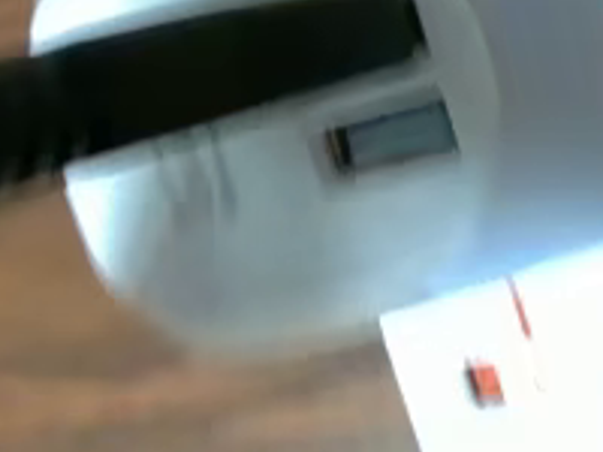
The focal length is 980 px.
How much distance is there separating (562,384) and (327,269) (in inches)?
1.73

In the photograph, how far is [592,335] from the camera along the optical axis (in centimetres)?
11.9

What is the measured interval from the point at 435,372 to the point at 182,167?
5.1 cm

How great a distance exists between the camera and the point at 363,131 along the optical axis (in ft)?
0.295

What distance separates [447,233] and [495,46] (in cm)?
1.8

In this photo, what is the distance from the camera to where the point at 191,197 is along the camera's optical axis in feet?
0.338

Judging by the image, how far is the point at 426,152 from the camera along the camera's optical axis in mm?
87

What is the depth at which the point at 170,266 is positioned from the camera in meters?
0.107

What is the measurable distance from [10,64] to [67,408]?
0.166 meters

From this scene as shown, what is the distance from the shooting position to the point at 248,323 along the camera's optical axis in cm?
10.5

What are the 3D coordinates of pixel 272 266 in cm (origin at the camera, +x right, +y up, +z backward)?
(-0.2, -0.4, -10.0)

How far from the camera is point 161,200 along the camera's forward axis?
0.346 feet

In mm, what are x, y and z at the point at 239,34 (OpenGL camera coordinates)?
(-4, 13, -67)

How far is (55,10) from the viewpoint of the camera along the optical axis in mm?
107

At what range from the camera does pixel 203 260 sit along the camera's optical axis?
0.104 m

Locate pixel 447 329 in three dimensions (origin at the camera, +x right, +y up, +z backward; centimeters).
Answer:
(2.0, -1.4, -13.2)

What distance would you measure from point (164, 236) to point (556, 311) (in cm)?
4.9
